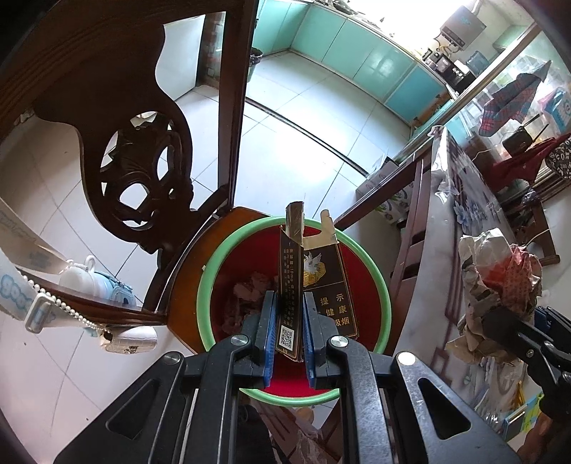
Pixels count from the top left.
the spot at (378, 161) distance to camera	135 centimetres
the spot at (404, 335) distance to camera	22 centimetres
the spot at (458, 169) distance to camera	40 centimetres
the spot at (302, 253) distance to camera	11 centimetres
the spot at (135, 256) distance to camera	78 centimetres
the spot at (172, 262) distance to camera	38 centimetres
